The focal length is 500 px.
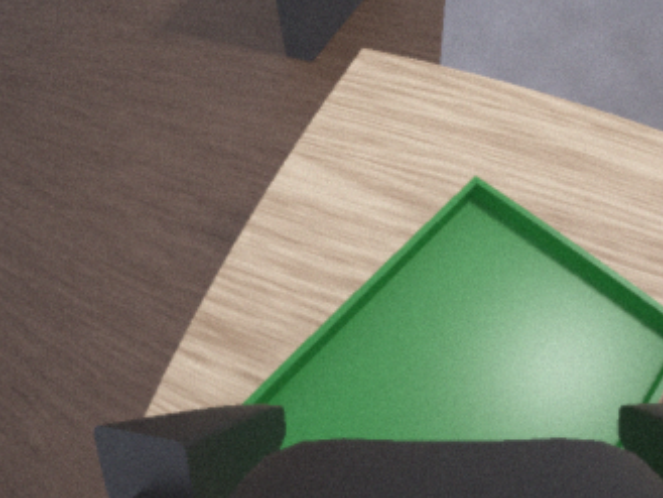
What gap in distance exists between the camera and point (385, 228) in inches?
11.36

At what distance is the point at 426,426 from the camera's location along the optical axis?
227 mm

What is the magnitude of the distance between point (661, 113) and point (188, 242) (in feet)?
3.031

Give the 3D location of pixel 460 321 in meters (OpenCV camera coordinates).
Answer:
(0.066, 0.038, 0.251)

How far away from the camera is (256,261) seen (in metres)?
0.289

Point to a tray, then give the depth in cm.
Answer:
(480, 339), 24.4 cm

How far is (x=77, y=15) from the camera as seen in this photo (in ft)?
5.484

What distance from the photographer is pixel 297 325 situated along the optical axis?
0.872ft

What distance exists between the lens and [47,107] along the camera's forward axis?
1387mm

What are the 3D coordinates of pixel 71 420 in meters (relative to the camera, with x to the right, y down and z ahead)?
(-0.537, 0.337, 0.888)

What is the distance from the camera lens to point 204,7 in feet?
5.058

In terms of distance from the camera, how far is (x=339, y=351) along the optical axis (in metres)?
0.252
